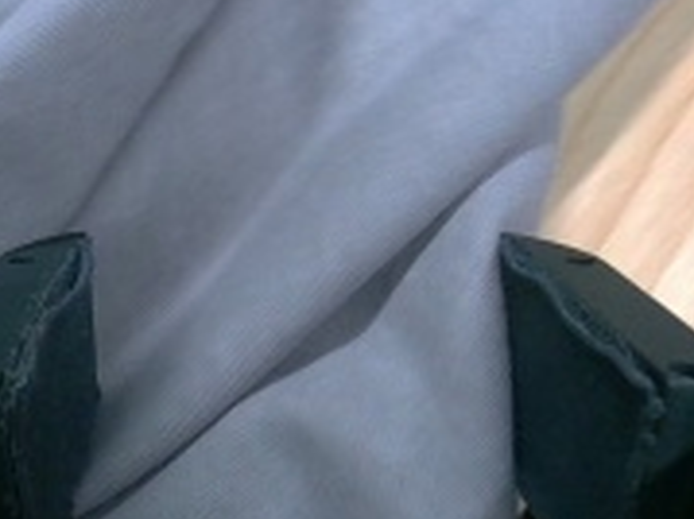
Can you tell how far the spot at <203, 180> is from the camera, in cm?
From the lens, the spot at <203, 180> is about 11.0 centimetres away.
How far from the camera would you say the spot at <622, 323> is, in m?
In this image, the depth of the spot at <622, 323> is roughly 0.085 metres.
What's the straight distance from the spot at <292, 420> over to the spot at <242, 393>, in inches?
Going straight from the spot at <292, 420> to the spot at <242, 393> covers 0.3 inches.
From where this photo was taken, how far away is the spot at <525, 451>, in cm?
In this image, the depth of the spot at <525, 451> is roughly 9.5 centimetres.
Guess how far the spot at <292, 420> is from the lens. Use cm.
The z-distance from the camera to the spot at <292, 420> is 9.5 centimetres.
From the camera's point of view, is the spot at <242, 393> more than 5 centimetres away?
yes
